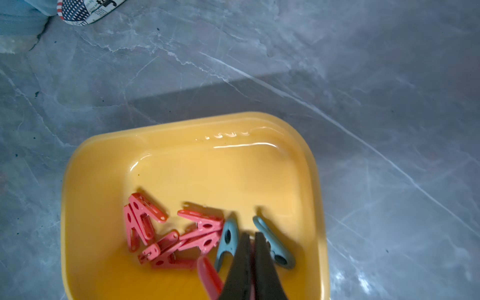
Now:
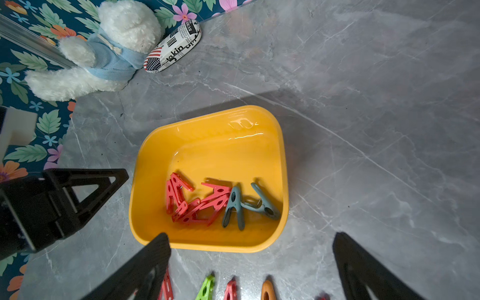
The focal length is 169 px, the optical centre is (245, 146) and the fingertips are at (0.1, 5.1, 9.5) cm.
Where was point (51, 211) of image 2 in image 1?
out of view
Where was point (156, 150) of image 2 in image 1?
[101, 162]
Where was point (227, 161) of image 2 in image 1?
[215, 180]
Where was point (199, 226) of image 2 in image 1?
[179, 271]
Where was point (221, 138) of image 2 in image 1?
[204, 144]
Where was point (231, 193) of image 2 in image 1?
[224, 230]
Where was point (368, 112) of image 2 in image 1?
[424, 120]
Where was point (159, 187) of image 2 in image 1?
[114, 214]
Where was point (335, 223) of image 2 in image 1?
[367, 270]
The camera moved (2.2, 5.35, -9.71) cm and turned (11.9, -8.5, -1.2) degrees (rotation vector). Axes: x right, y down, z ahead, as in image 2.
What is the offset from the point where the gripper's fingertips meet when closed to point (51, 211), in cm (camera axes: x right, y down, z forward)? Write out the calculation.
In image 1: out of view, so can't triangulate
Depth ≈ 15.3 cm
Right of the camera ≈ -17.8 cm
Down from the camera ≈ 5.5 cm
From the fingertips = (right, down, depth) - fingertips = (-17.8, 5.5, 15.3) - (0.1, 5.1, 9.5) = (-17.9, 0.4, 5.8) cm
Between the fingers? no
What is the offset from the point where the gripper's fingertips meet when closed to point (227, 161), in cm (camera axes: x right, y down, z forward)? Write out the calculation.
In image 1: (215, 180)
Lens distortion: small
Corrected for the turn = (215, 180) rotated by (-11.9, 8.5, 1.2) degrees = (238, 217)
Parallax in y = 217 - 161 = 56 px
Pixels from centre = 217 - 146 = 71 px
Depth = (focal length · move down - pixels from centre · move ahead) / parallax = (169 · 5.35 - 71 · (-9.71)) / 56 = (904.15 - (-689.41)) / 56 = 1593.56 / 56 = 28.5 cm
Right of the camera = (x - centre x) · depth / focal length = (227 - 245) · 28.5 / 169 = -3.0 cm
Down from the camera = (y - centre y) · depth / focal length = (161 - 146) · 28.5 / 169 = 2.5 cm
From the fingertips = (right, down, depth) - fingertips = (-3.0, 2.5, 28.5) - (0.1, 5.1, 9.5) = (-3.1, -2.6, 19.0) cm
Between the fingers? no
